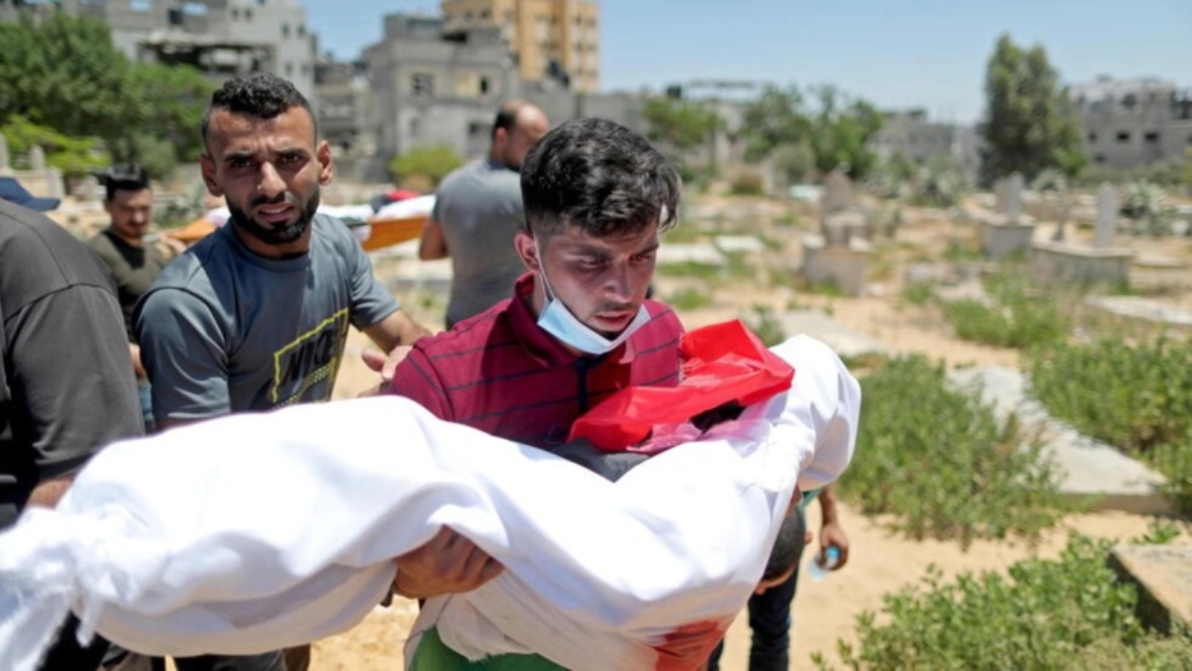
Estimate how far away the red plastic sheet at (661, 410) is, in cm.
142.4
